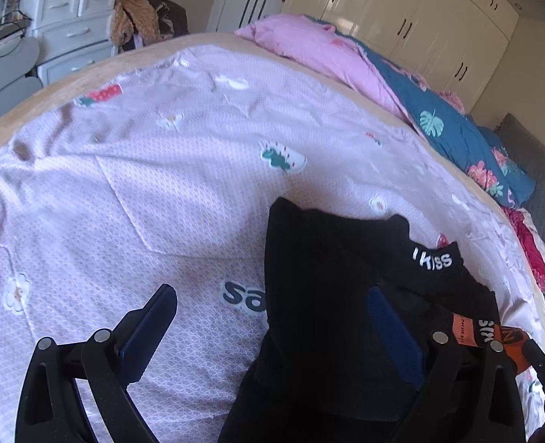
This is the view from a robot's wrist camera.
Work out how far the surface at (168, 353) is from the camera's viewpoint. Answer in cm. About 12.0cm
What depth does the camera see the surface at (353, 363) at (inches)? About 5.5in
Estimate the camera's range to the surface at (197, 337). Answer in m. About 0.136m
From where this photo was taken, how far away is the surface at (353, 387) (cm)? About 12.7cm
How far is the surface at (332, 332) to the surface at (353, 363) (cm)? About 3.0cm
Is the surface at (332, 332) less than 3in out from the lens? No
